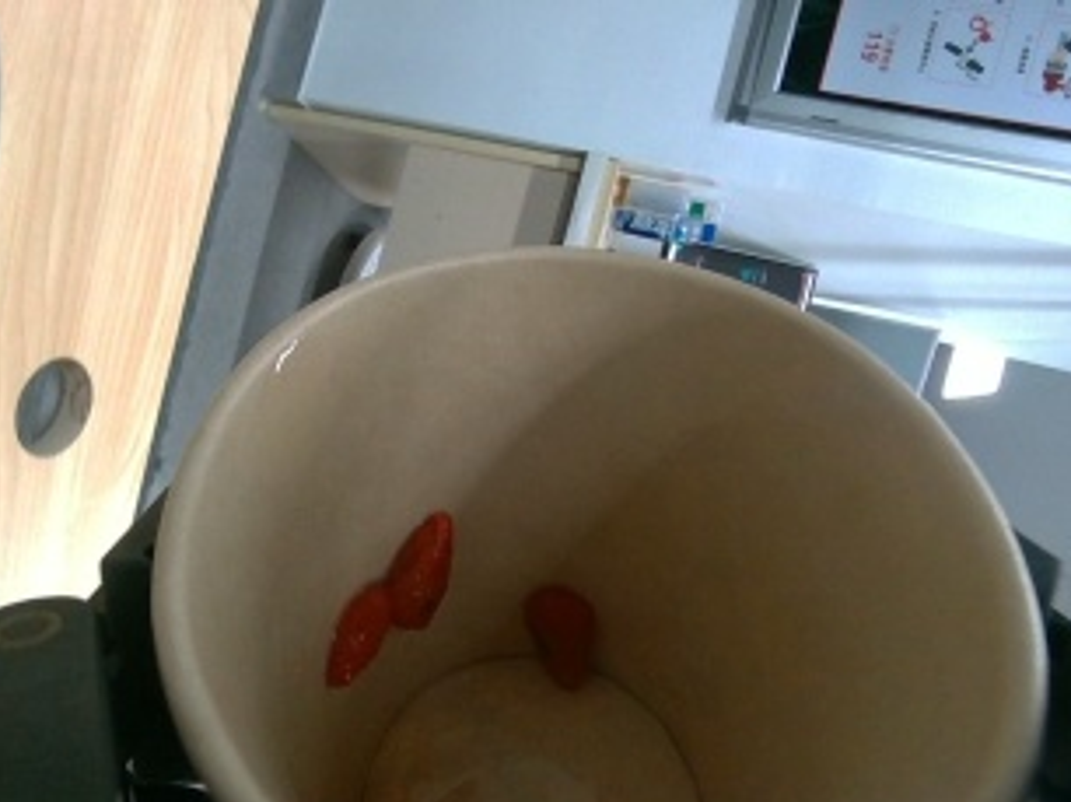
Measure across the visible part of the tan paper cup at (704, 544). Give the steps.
True size ≈ 7.6 cm
Opposite edges: (162, 544), (1013, 544)
Apparent size = 1013 - 162 = 851 px
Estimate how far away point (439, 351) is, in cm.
9.4
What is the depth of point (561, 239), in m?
1.426
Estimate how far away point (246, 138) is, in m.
1.491
